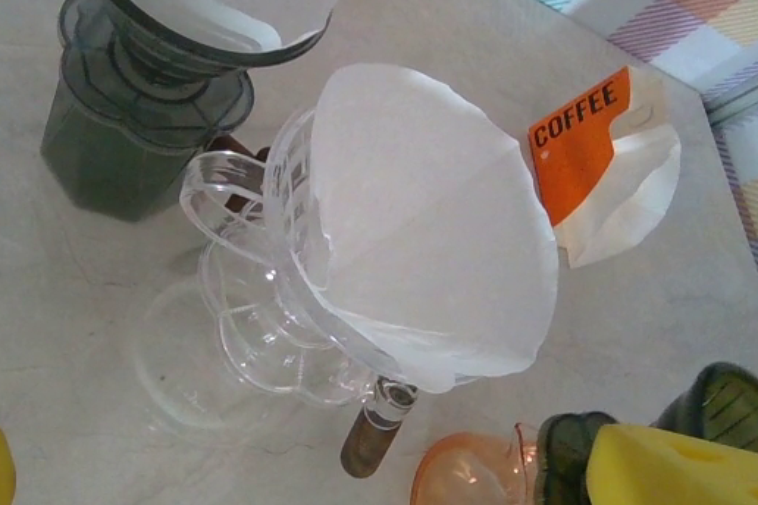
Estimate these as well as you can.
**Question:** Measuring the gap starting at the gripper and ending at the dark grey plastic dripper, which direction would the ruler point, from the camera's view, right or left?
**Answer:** left

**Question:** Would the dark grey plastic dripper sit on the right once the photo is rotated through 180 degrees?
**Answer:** yes

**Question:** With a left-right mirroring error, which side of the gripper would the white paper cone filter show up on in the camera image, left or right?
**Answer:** left

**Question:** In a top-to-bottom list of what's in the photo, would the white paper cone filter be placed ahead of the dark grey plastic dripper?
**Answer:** no

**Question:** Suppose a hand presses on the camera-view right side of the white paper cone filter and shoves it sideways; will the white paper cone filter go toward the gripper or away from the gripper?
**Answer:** toward the gripper

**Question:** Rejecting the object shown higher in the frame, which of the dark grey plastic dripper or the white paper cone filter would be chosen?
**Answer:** the white paper cone filter

